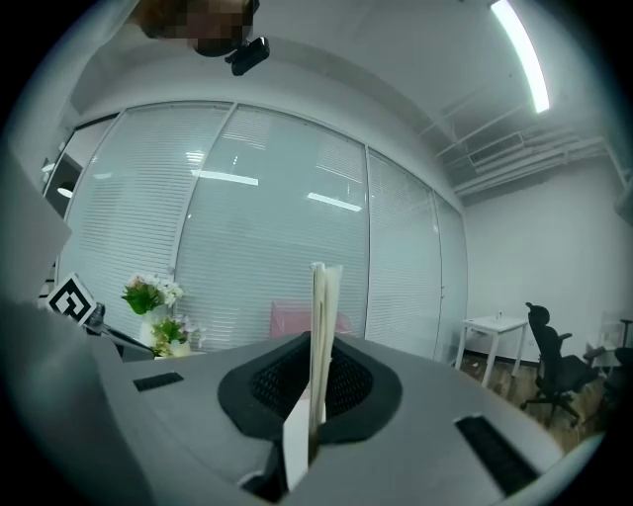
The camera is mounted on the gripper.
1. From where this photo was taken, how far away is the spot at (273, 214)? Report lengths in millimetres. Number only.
780
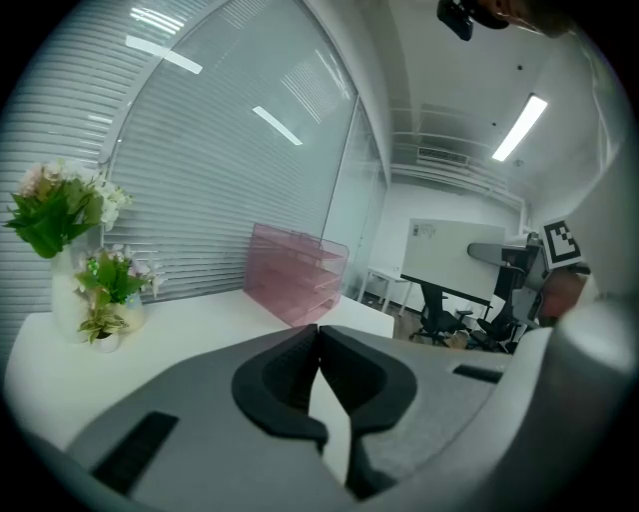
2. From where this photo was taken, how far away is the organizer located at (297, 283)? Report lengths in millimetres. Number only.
471
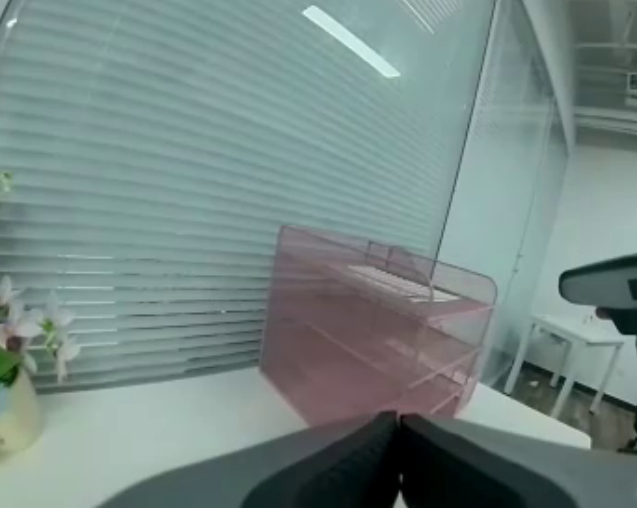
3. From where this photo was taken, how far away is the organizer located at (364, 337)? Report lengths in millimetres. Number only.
351
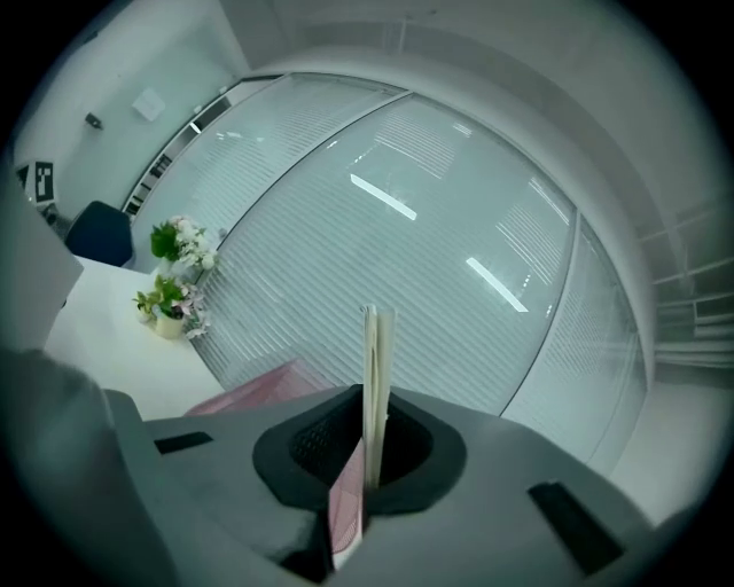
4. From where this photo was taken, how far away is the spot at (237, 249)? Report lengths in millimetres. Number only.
500
